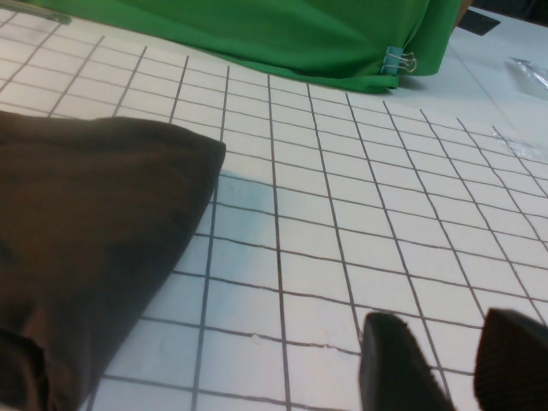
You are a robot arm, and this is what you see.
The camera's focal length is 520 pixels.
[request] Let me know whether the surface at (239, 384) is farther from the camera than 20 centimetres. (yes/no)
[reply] Yes.
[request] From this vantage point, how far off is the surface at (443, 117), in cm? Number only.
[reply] 63.6
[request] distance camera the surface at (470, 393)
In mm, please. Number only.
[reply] 294
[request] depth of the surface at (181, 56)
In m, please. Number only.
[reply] 0.594
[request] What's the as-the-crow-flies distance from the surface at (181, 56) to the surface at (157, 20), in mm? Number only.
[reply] 57
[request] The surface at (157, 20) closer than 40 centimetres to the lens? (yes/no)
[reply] No.
